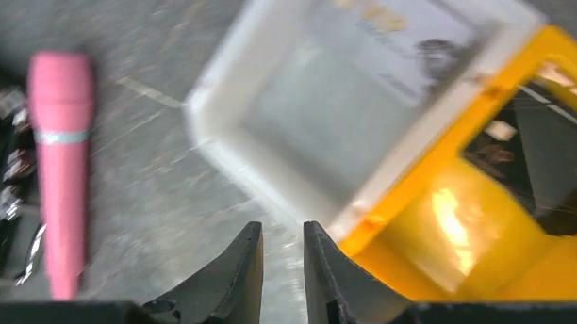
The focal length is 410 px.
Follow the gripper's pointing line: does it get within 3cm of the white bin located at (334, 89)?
No
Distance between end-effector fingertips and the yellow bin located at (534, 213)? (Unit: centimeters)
About 18.3cm
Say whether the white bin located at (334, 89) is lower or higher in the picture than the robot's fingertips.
Higher
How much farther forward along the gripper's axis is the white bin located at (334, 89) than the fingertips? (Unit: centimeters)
About 14.9cm
